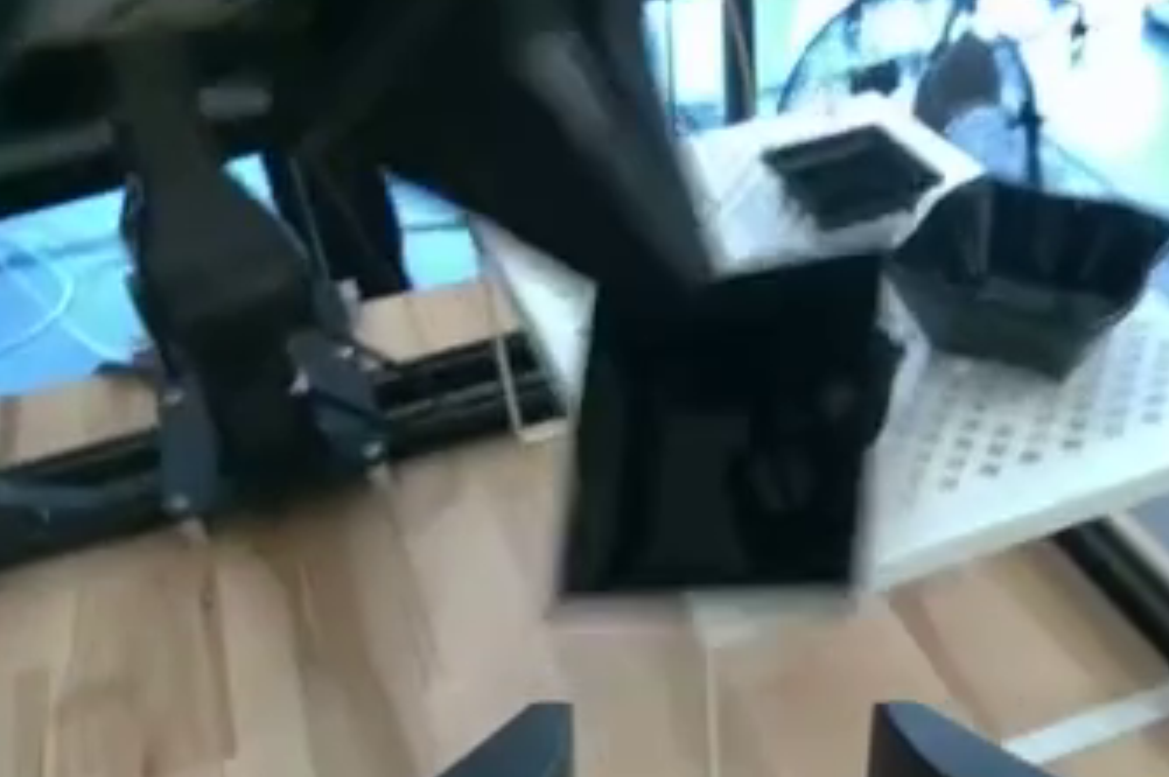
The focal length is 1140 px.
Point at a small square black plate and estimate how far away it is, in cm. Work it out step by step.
Position in the image: (855, 176)
Edges: (791, 192), (920, 158)
Size in the image = √((920 - 791)² + (192 - 158)²) = 133 px
Real size ≈ 6.1 cm
Depth = focal length · real size / size in the image = 1140 · 6.1 / 133 = 52.3 cm
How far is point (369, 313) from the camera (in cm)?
77.2
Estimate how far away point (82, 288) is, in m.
2.552
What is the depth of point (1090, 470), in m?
0.377
